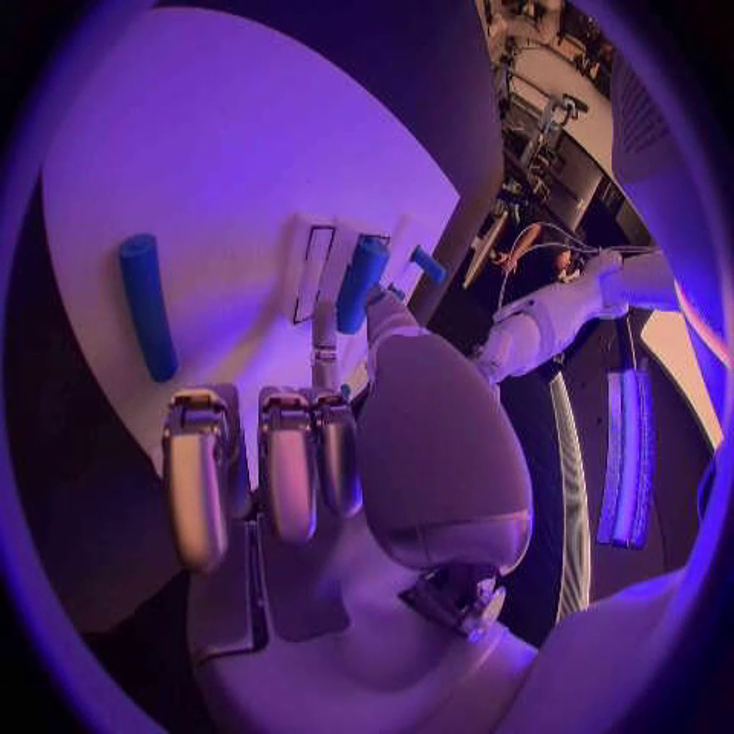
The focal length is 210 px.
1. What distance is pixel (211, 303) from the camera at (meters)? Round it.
approx. 0.09 m
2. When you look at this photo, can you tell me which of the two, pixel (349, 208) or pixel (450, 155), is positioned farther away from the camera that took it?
pixel (450, 155)
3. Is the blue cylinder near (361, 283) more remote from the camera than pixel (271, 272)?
yep
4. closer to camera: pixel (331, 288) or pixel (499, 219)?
pixel (331, 288)
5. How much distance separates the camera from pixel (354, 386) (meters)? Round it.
approx. 0.40 m
